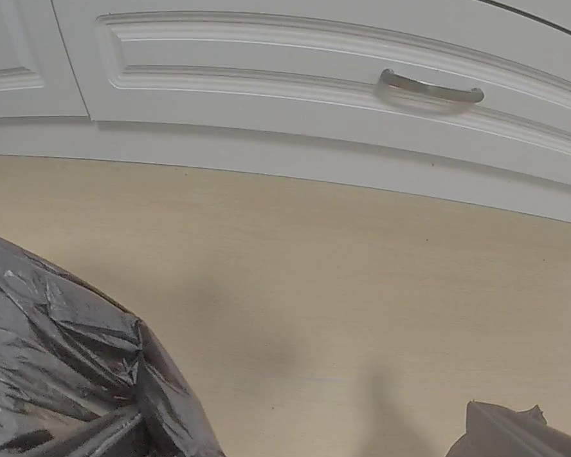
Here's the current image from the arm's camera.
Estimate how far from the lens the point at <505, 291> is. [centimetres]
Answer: 35.5 centimeters
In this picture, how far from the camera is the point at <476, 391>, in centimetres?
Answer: 28.2 centimeters
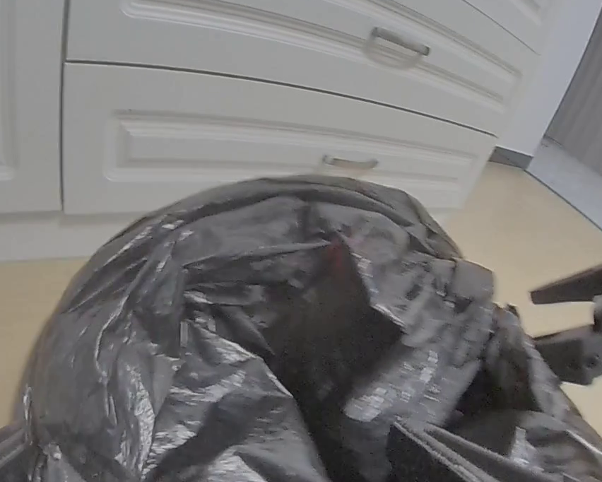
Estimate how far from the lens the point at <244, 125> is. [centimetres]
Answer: 43.2 centimeters
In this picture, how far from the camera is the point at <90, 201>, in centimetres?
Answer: 38.2 centimeters
